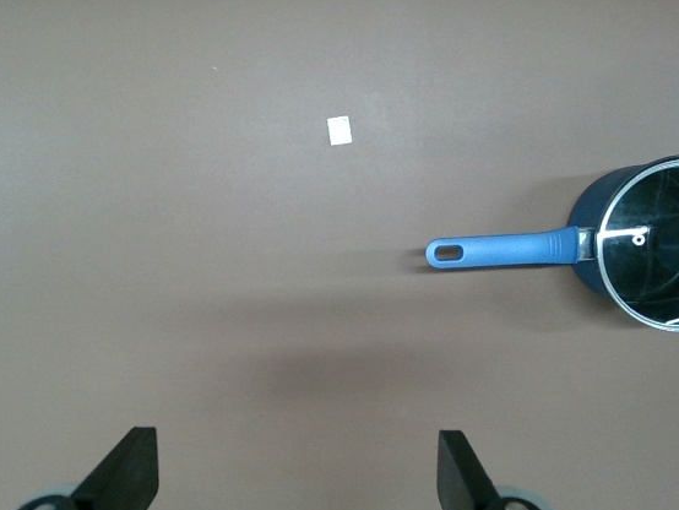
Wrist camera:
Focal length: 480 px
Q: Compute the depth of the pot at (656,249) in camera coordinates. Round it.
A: 47cm
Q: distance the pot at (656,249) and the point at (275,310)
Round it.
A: 41cm
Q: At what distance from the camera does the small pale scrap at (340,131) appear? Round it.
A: 55cm
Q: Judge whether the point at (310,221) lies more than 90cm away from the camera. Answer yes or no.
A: no
